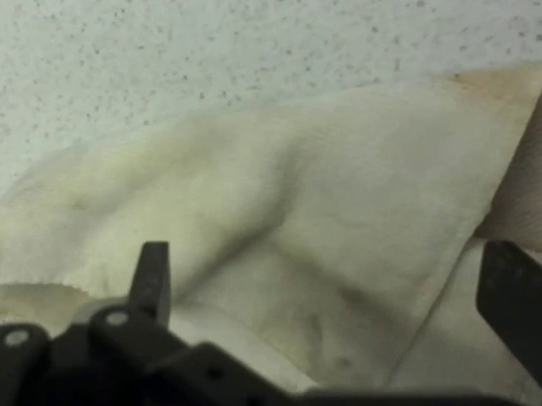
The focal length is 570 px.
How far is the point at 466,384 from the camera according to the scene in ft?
0.710

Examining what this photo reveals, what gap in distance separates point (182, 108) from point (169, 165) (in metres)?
0.023

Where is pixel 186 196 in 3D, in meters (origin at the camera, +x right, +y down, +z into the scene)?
(-0.033, -0.002, 0.221)

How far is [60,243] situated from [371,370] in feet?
0.444

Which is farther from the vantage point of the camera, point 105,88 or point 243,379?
point 105,88

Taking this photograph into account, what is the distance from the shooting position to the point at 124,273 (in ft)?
0.772

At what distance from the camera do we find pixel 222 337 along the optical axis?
22.9cm

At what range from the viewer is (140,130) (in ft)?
0.744

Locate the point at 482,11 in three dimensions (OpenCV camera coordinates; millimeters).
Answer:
(64, -59, 182)

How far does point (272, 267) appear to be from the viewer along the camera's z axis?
0.739ft

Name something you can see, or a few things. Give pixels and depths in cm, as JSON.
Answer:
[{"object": "cloth", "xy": [319, 209], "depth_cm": 21.3}]

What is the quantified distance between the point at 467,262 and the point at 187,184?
10.4 cm

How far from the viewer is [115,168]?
22.4 centimetres

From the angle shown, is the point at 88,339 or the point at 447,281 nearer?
the point at 88,339

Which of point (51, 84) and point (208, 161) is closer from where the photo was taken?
point (208, 161)

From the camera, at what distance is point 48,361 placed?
104mm

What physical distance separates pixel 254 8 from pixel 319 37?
2.5 centimetres

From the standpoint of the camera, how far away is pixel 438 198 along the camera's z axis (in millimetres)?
201
